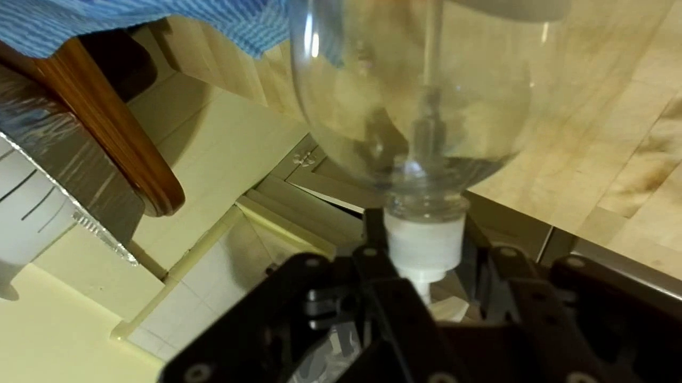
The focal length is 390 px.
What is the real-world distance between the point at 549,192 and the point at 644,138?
0.08 meters

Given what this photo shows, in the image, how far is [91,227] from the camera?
0.51 metres

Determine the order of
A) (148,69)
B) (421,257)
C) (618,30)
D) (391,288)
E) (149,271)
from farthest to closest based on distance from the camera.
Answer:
1. (149,271)
2. (148,69)
3. (618,30)
4. (421,257)
5. (391,288)

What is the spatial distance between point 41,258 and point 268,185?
0.46m

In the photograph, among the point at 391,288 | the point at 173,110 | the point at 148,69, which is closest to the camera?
the point at 391,288

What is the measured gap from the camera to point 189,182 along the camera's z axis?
2.380 ft

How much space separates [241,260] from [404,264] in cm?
86.3

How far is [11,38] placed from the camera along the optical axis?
0.911 feet

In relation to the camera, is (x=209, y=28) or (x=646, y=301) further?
(x=209, y=28)

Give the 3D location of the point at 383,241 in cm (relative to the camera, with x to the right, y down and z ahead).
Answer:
(1.4, 1.7, 13.8)

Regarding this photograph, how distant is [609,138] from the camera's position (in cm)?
25.2

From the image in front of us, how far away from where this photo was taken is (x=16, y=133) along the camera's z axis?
31.8 cm

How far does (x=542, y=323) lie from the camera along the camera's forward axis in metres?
0.09

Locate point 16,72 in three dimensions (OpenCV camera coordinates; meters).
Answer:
(-0.300, -0.111, 0.359)

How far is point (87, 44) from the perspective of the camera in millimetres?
364

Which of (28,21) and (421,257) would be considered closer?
(421,257)

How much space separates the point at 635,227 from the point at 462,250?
0.22 metres

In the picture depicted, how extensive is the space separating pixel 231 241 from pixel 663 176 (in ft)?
2.60

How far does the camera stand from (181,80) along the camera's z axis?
2.013ft

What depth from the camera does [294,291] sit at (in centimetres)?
10.5

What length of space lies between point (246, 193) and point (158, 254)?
0.804ft

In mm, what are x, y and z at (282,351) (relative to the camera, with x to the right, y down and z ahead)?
(-16, 40, 99)

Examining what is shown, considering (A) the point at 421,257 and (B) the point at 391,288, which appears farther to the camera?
(A) the point at 421,257
